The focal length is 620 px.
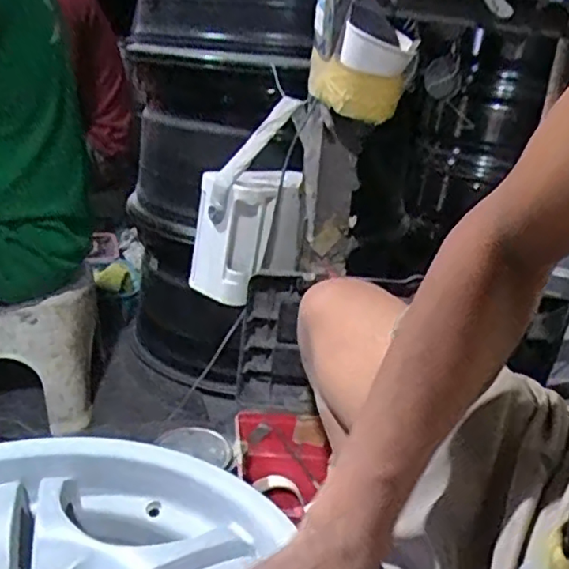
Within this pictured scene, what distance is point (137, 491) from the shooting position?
63.1 centimetres

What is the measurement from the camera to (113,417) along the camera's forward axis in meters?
1.01

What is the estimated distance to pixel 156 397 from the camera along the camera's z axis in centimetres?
109.5

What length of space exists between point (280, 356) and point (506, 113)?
46.59 inches

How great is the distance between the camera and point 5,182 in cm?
87.7

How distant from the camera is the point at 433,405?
0.40 metres

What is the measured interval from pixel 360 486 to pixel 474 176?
1.48m

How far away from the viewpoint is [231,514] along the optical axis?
58.5 cm

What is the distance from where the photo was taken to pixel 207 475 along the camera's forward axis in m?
0.61

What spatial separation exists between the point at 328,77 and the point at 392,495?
1.530 ft

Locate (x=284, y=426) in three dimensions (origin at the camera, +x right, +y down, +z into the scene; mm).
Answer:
(1, 188, 819)

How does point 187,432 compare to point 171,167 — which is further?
point 171,167

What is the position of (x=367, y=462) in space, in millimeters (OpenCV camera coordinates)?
(53, 115, 400)

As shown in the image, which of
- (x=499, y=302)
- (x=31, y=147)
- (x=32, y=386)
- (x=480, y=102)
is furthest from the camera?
(x=480, y=102)

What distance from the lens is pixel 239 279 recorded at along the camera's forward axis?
76.9 centimetres

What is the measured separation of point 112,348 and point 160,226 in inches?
11.38

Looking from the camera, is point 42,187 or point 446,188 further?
point 446,188

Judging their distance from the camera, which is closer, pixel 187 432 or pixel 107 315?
pixel 187 432

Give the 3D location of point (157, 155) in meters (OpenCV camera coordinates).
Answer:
(-0.215, -0.219, 1.045)

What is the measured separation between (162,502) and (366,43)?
1.682ft

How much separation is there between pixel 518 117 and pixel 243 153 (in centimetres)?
117.6

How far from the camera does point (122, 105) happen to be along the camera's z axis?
4.913 ft

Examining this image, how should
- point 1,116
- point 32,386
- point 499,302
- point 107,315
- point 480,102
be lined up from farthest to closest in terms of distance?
point 480,102, point 107,315, point 32,386, point 1,116, point 499,302
